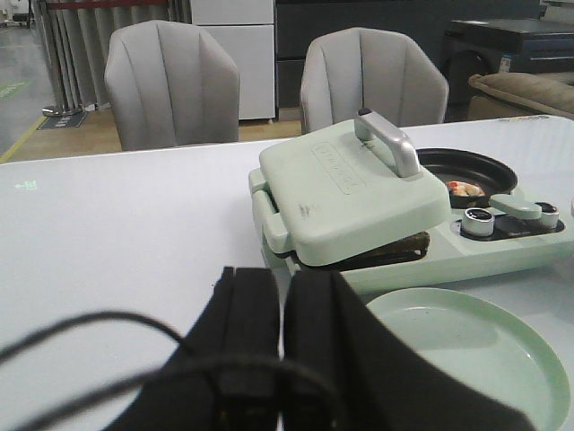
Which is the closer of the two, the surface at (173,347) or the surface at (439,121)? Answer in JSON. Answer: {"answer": "surface at (173,347)"}
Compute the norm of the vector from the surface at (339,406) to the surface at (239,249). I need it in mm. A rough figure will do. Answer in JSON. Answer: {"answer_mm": 515}
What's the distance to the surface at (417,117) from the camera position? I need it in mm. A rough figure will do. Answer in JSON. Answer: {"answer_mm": 1429}
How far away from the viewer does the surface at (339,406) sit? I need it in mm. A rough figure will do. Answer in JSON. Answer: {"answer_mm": 76}
